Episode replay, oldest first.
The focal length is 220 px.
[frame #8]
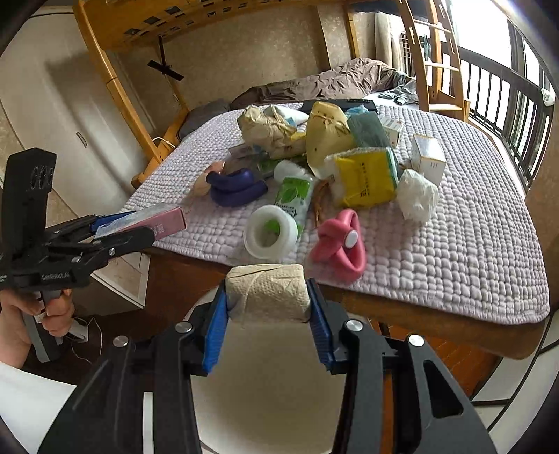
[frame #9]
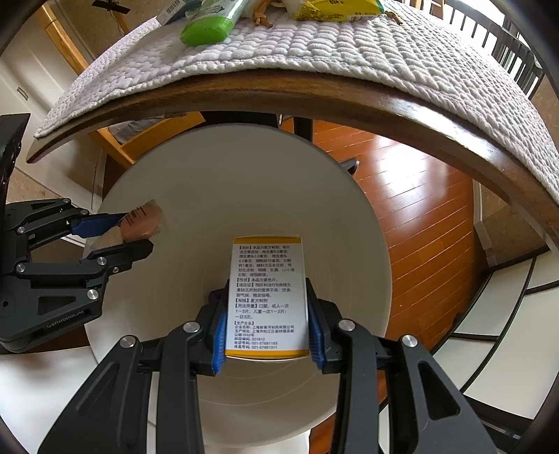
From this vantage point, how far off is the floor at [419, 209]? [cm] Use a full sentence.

Judging by eye, the floor at [419, 209] is 89.0cm from the camera.

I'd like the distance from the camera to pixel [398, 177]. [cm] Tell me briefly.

In this image, the depth of pixel [398, 177] is roughly 94.8cm.

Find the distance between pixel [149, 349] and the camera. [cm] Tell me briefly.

The camera is separated from pixel [149, 349] by 6.5cm.

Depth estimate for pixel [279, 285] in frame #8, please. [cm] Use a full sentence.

Looking through the camera, pixel [279, 285] in frame #8 is about 10.3cm away.

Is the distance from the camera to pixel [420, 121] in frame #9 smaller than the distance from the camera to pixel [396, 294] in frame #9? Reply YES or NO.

YES

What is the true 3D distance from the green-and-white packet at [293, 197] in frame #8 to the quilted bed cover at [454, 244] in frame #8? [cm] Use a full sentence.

As the crow flies, the green-and-white packet at [293, 197] in frame #8 to the quilted bed cover at [454, 244] in frame #8 is 17.9cm.

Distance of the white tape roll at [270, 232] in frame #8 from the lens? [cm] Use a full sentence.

The white tape roll at [270, 232] in frame #8 appears at a camera distance of 22.8cm.

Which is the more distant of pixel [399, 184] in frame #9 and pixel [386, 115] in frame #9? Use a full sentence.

Depth comparison of pixel [399, 184] in frame #9 and pixel [386, 115] in frame #9: the farther is pixel [399, 184] in frame #9.

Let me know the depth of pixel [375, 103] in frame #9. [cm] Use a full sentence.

In camera coordinates, pixel [375, 103] in frame #9 has a depth of 6.5cm.

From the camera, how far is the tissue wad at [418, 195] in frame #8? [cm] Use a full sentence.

The image puts the tissue wad at [418, 195] in frame #8 at a depth of 16.5cm.

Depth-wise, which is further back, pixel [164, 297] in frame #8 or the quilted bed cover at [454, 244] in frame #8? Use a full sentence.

Given pixel [164, 297] in frame #8 and the quilted bed cover at [454, 244] in frame #8, the farther one from the lens is pixel [164, 297] in frame #8.

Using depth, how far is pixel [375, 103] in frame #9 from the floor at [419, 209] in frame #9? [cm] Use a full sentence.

The segment joining pixel [375, 103] in frame #9 and the floor at [419, 209] in frame #9 has a length of 109.6cm.

